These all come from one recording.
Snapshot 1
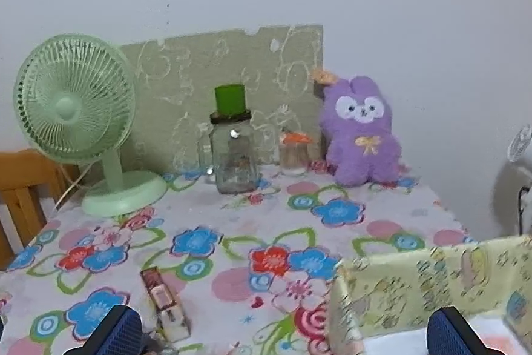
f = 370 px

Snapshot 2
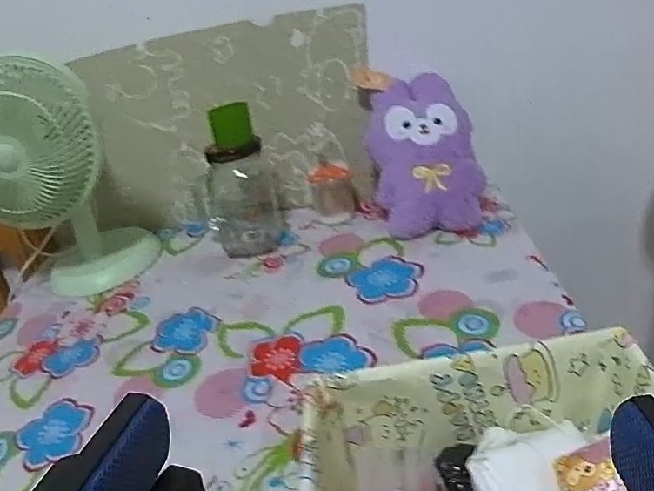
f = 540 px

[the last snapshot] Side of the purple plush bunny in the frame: right.
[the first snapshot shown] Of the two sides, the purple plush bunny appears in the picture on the right.
